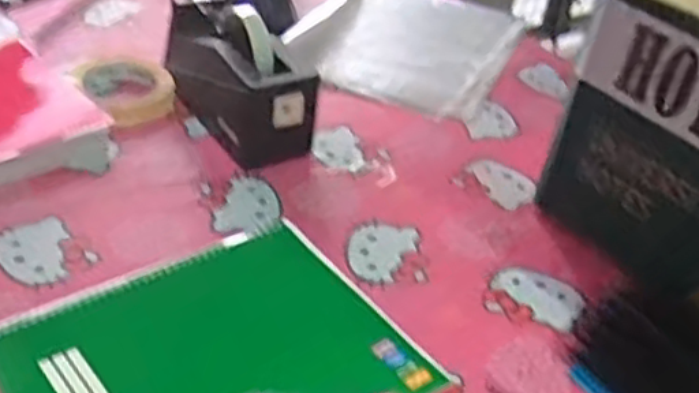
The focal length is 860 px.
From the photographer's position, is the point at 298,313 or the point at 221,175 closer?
the point at 298,313

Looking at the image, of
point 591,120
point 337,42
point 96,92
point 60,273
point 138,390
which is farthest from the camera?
point 337,42

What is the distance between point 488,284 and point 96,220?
34.2cm

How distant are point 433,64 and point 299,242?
0.46 metres

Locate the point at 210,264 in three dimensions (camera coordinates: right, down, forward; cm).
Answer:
(-10.1, 4.9, 62.4)

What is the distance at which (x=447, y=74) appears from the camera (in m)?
1.05

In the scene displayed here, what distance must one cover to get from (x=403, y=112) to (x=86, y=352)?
49.1 cm

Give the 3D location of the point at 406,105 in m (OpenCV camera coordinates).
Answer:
(0.063, -0.100, 0.971)

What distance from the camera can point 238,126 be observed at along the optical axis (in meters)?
0.83

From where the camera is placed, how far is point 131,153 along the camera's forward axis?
2.748 feet

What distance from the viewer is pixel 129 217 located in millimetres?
752

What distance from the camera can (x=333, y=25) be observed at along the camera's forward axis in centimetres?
110.0

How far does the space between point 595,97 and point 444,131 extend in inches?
8.89

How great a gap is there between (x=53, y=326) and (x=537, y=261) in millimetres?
422

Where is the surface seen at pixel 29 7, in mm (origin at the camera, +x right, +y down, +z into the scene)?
(-394, -232, 1069)

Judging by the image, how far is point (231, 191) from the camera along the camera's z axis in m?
0.80

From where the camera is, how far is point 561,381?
2.143 ft

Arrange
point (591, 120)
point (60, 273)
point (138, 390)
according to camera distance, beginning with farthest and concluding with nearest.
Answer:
point (591, 120) → point (60, 273) → point (138, 390)

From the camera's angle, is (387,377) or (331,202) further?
(331,202)

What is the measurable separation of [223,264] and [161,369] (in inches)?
3.68

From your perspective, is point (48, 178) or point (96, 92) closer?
point (48, 178)

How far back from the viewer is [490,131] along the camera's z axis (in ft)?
3.15

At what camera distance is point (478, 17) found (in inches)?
47.25
